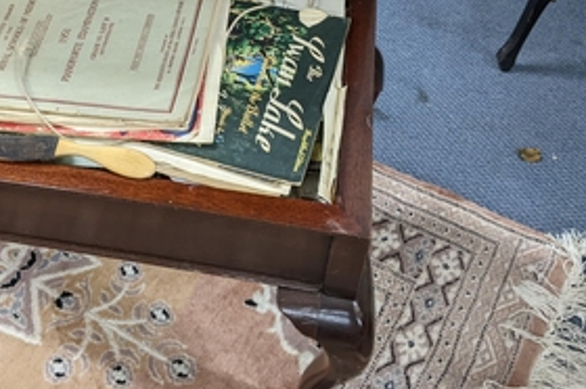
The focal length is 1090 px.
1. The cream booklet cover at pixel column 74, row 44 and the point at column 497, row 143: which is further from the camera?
It would be the point at column 497, row 143.
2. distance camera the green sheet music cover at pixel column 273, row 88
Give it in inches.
Its depth is about 41.2 inches.
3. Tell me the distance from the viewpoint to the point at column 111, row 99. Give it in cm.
103.1 centimeters or so.
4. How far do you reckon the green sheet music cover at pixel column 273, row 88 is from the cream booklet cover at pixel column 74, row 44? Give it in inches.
That's roughly 8.0 inches.
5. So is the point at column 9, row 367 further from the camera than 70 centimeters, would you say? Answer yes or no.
Yes
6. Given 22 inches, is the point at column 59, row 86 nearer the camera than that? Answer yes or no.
No
